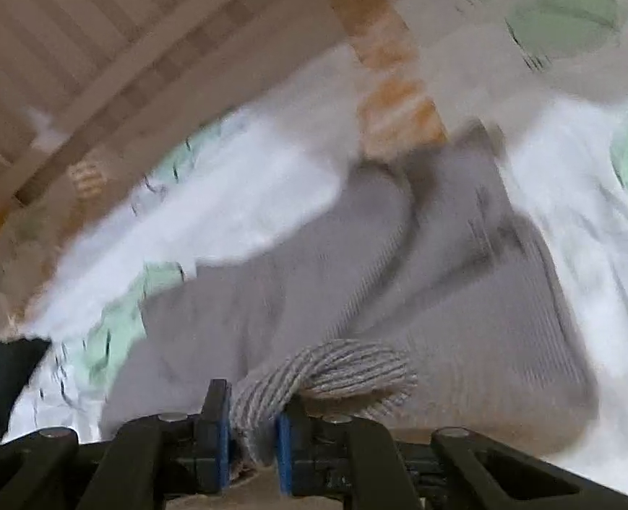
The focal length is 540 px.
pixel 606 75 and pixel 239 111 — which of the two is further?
pixel 239 111

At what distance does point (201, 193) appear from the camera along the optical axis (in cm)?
80.0

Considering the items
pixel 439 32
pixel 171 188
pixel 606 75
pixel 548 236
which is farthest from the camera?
pixel 171 188

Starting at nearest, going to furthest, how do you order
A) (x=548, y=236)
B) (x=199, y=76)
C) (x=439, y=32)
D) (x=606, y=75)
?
(x=548, y=236) < (x=606, y=75) < (x=439, y=32) < (x=199, y=76)

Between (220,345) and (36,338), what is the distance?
1.786ft

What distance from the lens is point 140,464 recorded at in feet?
0.248

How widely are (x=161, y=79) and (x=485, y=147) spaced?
110.7 cm

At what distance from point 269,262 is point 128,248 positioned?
0.441m

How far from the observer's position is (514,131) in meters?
0.411

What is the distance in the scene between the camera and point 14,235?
1363mm

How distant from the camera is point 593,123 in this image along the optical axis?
35.2 cm

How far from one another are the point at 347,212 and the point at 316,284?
0.226 ft

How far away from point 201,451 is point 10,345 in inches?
34.58

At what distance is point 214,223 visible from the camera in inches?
28.56

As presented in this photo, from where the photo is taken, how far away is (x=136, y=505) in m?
0.064

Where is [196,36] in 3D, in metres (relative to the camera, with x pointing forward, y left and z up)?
(1.233, 0.279, 0.542)

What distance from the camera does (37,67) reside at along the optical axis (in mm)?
1289

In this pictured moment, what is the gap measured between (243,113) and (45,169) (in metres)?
0.866

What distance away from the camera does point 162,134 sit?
1.230m

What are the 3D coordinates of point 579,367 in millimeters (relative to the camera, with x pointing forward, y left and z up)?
(233, -129, -52)

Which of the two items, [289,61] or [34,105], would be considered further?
[34,105]

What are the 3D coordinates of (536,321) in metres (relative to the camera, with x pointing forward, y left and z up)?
(0.271, -0.120, -0.034)

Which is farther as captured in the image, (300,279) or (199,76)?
(199,76)
